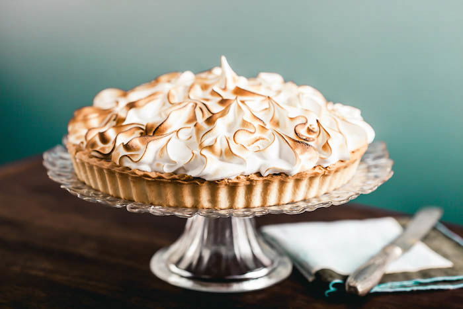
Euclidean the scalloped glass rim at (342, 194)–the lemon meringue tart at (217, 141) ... 11.2 cm
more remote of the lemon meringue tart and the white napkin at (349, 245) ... the white napkin
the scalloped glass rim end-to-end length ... 28.2 cm
